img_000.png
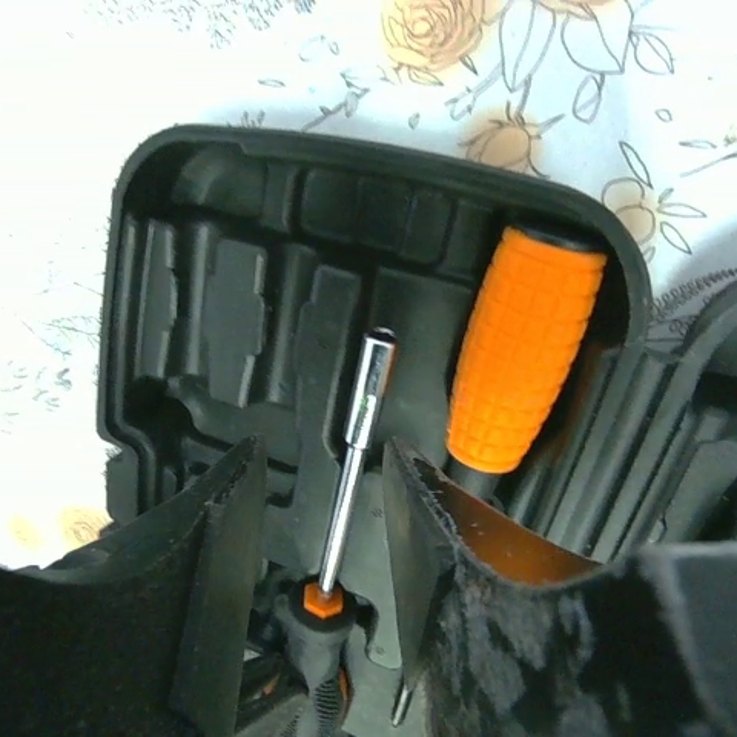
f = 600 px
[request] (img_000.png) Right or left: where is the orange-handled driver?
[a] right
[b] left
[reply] [a] right
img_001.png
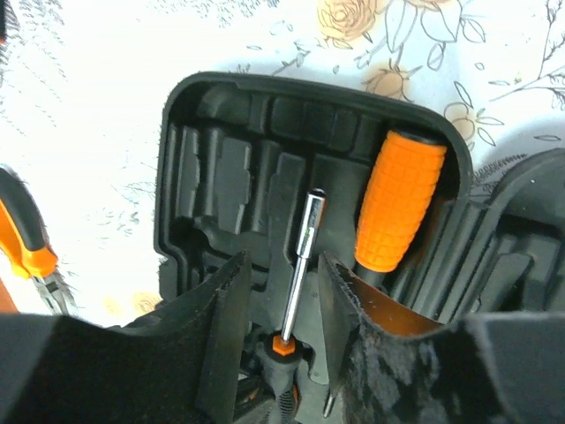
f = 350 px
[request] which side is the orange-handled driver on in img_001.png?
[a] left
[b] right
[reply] [b] right
